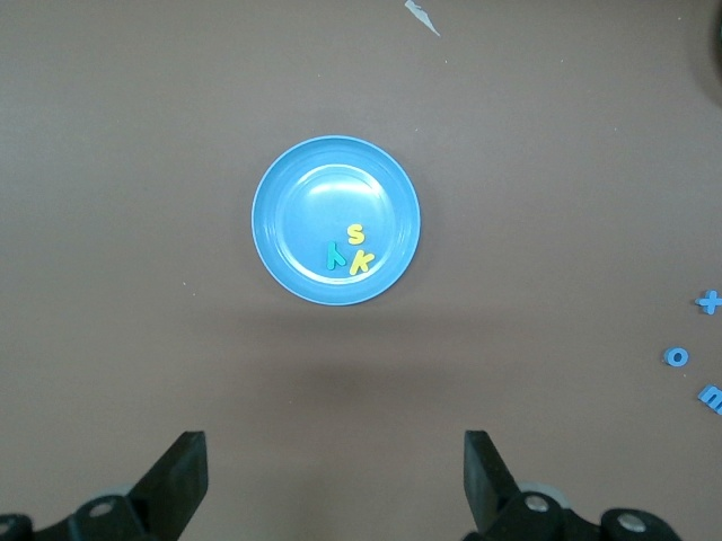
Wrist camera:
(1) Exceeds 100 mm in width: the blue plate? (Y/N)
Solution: Y.
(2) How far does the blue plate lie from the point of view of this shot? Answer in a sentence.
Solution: It's about 528 mm away.
